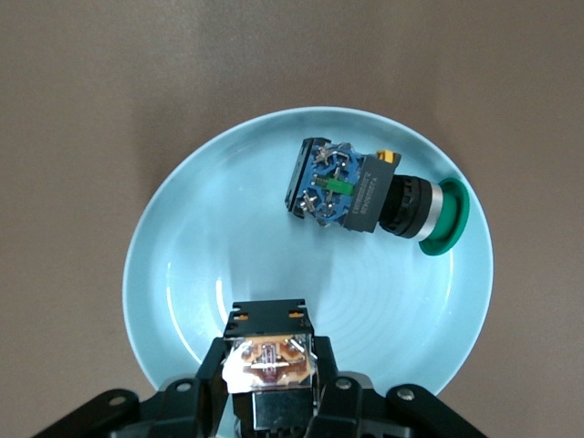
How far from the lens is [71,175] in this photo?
6.43 inches

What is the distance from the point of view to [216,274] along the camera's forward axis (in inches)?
7.15

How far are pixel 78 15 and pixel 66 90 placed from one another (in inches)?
1.23

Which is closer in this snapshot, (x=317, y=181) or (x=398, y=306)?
(x=317, y=181)

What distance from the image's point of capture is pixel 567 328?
224mm

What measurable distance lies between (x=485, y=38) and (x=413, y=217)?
9.8 cm

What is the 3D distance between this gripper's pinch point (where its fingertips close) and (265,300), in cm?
2.6

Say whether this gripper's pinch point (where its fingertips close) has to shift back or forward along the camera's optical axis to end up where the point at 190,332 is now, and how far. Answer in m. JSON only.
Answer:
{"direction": "forward", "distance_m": 0.024}

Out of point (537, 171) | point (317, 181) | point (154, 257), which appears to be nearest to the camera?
point (317, 181)

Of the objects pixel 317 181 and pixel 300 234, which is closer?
pixel 317 181

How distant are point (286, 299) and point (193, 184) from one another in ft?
0.23

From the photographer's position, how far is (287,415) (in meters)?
0.13

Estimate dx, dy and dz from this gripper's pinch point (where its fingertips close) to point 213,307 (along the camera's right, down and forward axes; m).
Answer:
(-0.032, -0.018, 0.022)

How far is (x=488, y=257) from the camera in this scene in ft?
0.59

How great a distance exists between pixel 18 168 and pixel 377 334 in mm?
201

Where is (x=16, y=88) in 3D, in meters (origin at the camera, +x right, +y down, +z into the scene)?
(-0.120, -0.058, 0.151)

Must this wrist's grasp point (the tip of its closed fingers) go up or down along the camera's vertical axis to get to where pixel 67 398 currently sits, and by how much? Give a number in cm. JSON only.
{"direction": "down", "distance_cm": 3.4}

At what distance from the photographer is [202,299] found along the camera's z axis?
184 mm

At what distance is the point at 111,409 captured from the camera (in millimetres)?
104

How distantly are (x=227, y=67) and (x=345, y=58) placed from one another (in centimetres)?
5.5

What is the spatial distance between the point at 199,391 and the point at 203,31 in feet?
0.48

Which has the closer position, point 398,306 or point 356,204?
point 356,204

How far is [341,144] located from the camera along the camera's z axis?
0.15 meters

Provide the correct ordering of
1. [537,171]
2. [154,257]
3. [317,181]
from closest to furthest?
[317,181] → [154,257] → [537,171]

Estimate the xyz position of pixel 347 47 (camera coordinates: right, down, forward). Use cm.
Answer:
(2.5, -8.2, 16.5)

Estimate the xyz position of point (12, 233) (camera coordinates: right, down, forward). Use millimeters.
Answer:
(-134, 5, 166)

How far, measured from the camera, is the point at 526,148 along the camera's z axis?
0.621 feet
